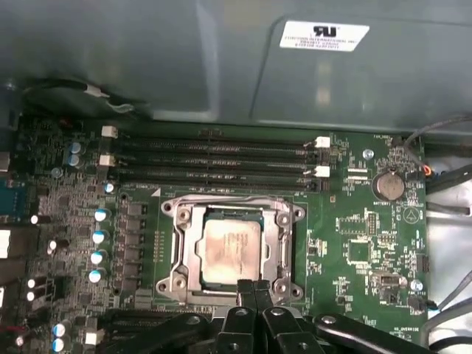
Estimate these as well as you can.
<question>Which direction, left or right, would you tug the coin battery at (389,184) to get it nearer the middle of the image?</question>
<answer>left</answer>
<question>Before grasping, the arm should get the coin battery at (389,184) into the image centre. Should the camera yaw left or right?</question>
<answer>right</answer>
